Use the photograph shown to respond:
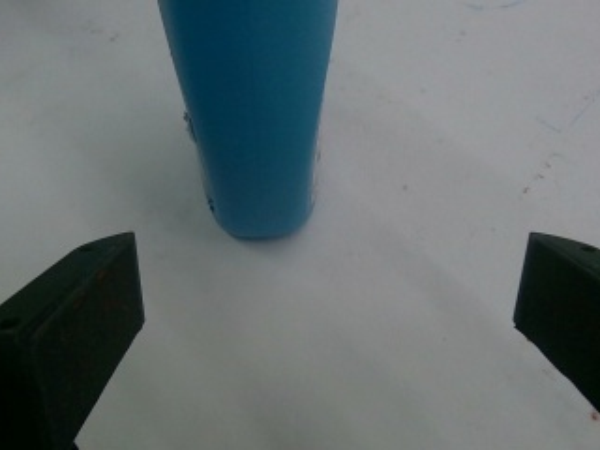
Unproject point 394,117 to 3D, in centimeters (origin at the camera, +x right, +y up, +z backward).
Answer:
(4.9, 5.6, -21.4)

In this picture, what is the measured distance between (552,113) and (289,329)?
0.591 ft

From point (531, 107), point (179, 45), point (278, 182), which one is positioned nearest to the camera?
point (179, 45)

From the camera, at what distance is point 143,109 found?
211 millimetres

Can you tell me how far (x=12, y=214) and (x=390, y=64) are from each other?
8.18 inches

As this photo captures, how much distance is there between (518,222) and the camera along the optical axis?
18.6cm

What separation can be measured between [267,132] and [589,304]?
0.086 meters

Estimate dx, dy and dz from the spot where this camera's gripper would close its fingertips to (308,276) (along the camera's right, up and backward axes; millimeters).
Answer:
(-3, -15, -58)

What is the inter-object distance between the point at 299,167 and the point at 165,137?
9.7 cm

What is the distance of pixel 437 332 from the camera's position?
161 millimetres

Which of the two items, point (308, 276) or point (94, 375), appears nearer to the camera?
point (94, 375)

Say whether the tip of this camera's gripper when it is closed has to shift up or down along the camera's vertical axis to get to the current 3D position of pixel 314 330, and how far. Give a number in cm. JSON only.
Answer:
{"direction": "down", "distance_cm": 3.5}

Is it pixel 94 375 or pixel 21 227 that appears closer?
pixel 94 375

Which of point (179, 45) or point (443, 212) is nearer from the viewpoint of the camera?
point (179, 45)

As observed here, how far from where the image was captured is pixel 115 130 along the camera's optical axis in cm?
20.4

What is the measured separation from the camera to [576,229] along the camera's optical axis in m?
0.185

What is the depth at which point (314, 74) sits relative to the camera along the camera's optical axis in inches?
4.29

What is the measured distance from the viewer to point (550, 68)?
0.234m

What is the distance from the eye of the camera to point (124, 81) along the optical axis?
21.9 cm

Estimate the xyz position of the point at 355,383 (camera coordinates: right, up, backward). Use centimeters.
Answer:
(2.0, -5.9, -15.1)

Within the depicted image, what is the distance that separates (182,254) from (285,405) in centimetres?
7.4

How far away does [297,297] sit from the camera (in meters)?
0.166

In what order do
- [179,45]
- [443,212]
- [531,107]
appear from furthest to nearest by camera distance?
[531,107]
[443,212]
[179,45]

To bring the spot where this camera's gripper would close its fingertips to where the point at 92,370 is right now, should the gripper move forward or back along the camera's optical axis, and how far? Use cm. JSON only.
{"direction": "back", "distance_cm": 4.1}

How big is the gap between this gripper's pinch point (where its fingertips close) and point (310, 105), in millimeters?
41

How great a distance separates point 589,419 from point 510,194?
0.096m

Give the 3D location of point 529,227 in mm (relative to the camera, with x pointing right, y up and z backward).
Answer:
(103, -1, -185)
